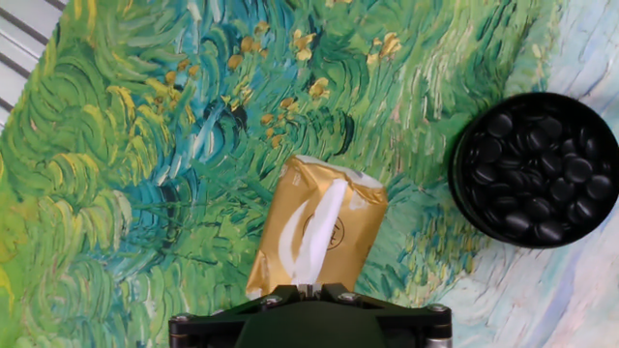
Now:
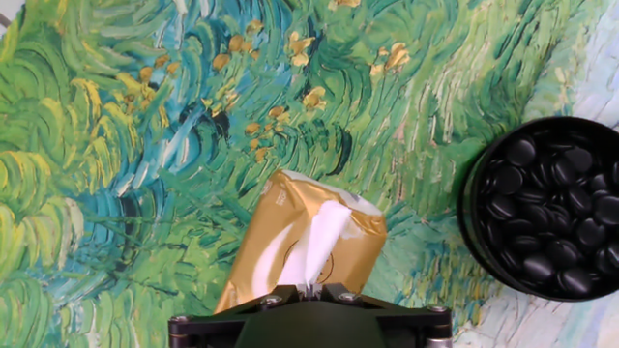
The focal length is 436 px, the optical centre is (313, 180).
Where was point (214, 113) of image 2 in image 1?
[233, 108]
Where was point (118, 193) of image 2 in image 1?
[158, 183]
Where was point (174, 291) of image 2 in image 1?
[214, 261]
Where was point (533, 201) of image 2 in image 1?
[510, 167]
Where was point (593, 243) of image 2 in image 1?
[564, 198]
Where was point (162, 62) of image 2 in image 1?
[184, 66]
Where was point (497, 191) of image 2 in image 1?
[480, 160]
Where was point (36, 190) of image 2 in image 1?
[88, 186]
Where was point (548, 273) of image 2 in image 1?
[527, 226]
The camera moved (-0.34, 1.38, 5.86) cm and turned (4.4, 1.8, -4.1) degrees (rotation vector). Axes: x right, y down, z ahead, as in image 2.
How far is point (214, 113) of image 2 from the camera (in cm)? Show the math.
In image 1: (233, 108)
Lens distortion: small
Without the rotation = (233, 108) rotated by (-4.4, -1.8, 4.1) degrees = (224, 136)
Disparity in y = 136 − 113 = 23 px
Pixels from centre = 136 − 180 = -44 px
Depth = (focal length × move down − pixels from centre × move ahead) ÷ disparity = (436 × 1.38 − (-44) × 5.86) ÷ 23 = (601.68 − (-257.84)) ÷ 23 = 859.52 ÷ 23 = 37.4 cm
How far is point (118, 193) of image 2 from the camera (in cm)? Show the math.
In image 1: (158, 183)
Lens distortion: small
Without the rotation = (158, 183) rotated by (-4.4, -1.8, 4.1) degrees = (141, 205)
Disparity in x = 141 − 118 = 23 px
Pixels from centre = 141 − 313 = -172 px
Depth = (focal length × move right − pixels from centre × move ahead) ÷ disparity = (436 × (-0.34) − (-172) × 5.86) ÷ 23 = (-148.24 − (-1007.92)) ÷ 23 = 859.68 ÷ 23 = 37.4 cm
